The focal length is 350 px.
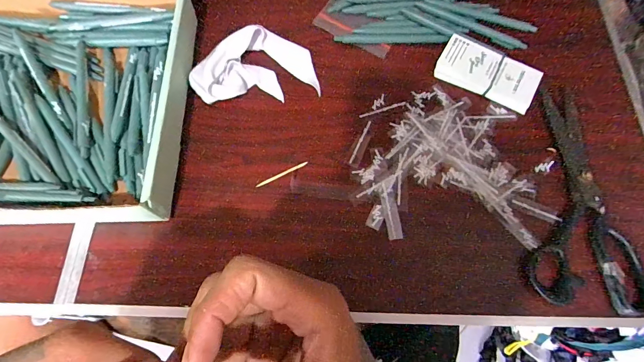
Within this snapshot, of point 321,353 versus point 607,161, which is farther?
point 607,161

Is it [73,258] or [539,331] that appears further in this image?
[539,331]

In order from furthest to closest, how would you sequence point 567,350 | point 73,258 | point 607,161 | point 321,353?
point 567,350
point 607,161
point 73,258
point 321,353

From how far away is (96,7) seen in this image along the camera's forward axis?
0.400 m

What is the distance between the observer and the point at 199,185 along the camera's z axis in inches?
13.98

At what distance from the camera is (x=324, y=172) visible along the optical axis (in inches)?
14.49

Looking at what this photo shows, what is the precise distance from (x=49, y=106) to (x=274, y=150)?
0.237 m

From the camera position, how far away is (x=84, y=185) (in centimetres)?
33.8

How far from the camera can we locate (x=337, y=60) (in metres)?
0.415

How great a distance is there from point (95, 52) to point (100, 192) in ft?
0.572

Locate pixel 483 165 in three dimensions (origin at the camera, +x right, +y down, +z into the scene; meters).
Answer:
(0.172, -0.016, 0.372)

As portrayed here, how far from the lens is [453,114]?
15.56 inches

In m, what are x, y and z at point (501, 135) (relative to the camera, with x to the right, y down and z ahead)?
(0.198, -0.050, 0.386)

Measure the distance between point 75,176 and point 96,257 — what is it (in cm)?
8.2

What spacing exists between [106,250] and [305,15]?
0.343 metres

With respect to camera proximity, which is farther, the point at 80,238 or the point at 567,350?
the point at 567,350

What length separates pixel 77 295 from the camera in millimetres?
315

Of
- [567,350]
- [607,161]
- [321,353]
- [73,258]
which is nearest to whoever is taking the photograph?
[321,353]

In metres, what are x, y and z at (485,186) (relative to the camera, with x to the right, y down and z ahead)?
(0.171, 0.006, 0.364)

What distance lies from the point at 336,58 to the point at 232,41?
0.121 metres

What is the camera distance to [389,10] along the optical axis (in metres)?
0.438

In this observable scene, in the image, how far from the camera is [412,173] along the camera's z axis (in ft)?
1.213

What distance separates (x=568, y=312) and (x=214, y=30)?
471 mm
